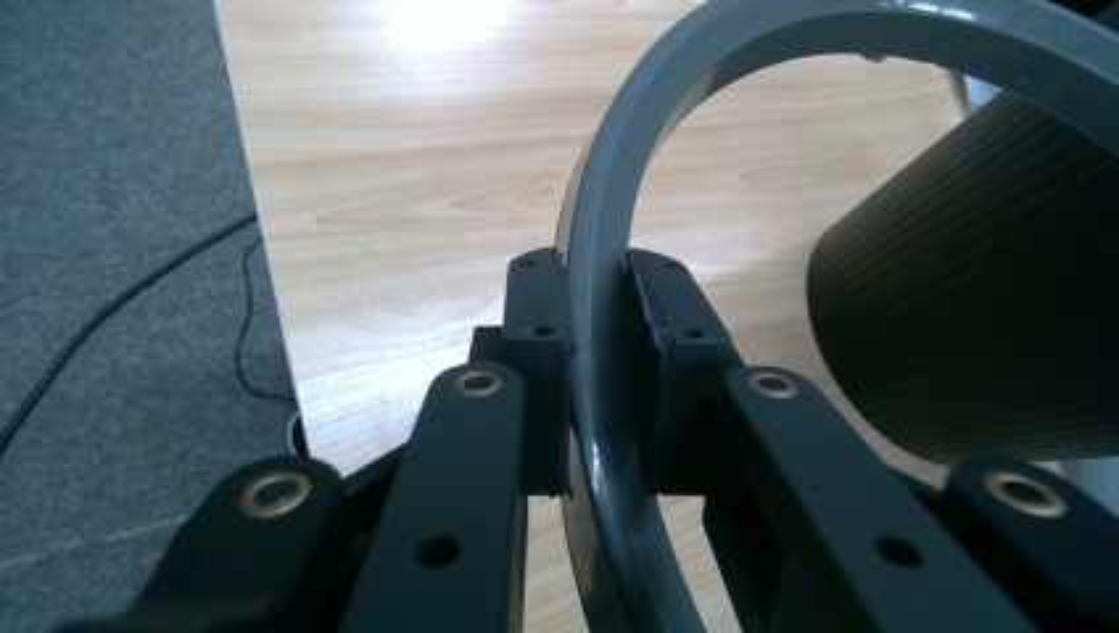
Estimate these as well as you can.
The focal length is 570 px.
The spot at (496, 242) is 0.0cm above the work surface.
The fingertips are 19.8cm off the work surface.
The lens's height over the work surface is 28.9cm.
